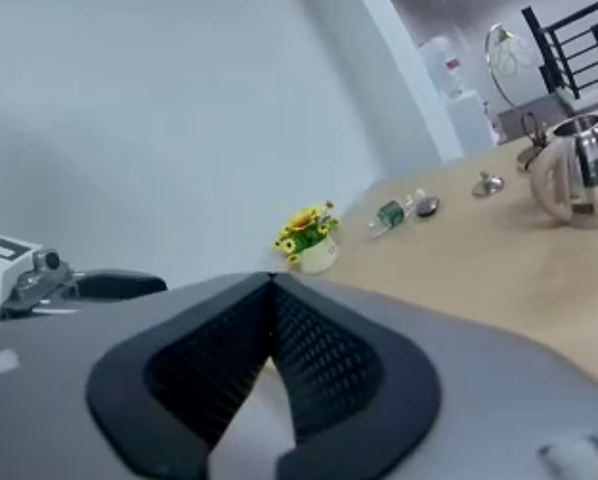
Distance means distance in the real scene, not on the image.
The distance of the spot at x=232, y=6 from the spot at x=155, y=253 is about 94.7 centimeters.
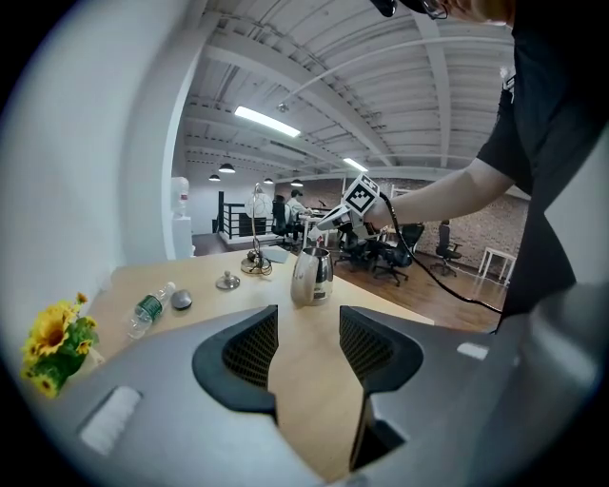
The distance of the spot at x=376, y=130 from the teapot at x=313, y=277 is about 374.9 centimeters.
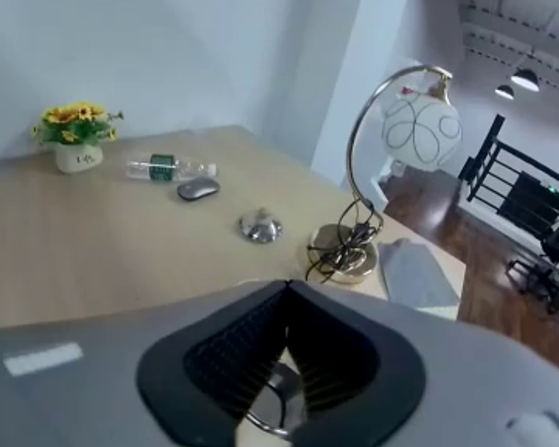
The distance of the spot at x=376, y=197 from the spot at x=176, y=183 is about 132.2 centimeters.
